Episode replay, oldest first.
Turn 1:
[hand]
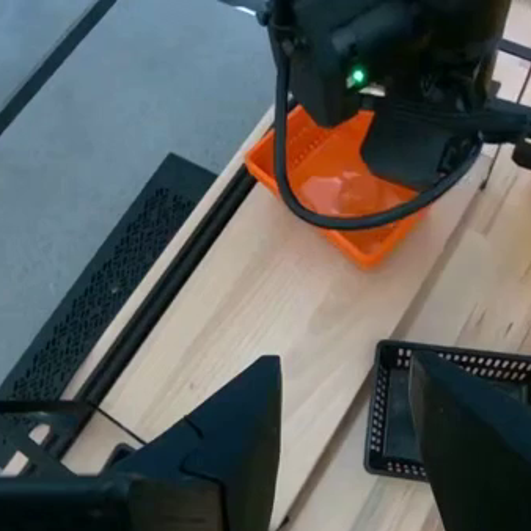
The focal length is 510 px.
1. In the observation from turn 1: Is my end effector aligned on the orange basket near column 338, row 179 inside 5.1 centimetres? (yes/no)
Yes
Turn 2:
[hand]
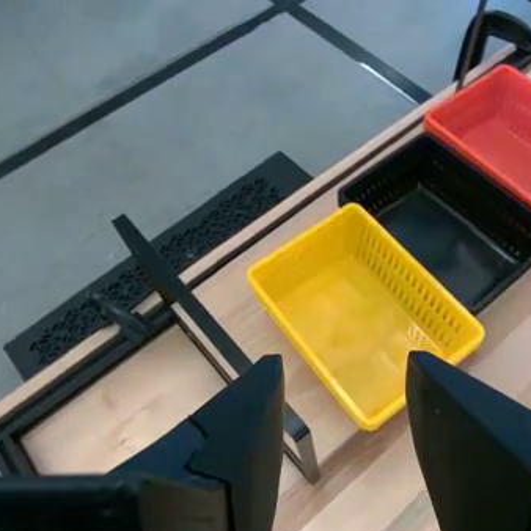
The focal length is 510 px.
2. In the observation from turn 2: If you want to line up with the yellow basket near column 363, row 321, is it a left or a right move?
right
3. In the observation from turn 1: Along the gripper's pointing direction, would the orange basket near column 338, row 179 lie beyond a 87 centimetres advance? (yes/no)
No
